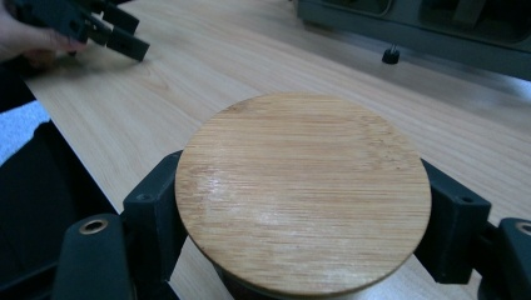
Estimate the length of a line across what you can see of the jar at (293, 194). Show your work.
Physical size: about 6.4 cm
Opposite edges: (175, 194), (430, 194)
Size in pixels = 430 - 175 = 255 px
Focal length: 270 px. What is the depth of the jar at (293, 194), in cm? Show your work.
Depth = focal length * physical size / size in pixels = 270 * 6.4 / 255 = 6.8 cm
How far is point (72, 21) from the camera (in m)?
0.258
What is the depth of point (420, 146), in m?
0.199
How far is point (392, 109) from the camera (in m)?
0.231
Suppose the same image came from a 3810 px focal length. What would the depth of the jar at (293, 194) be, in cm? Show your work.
Depth = focal length * physical size / size in pixels = 3810 * 6.4 / 255 = 95.6 cm
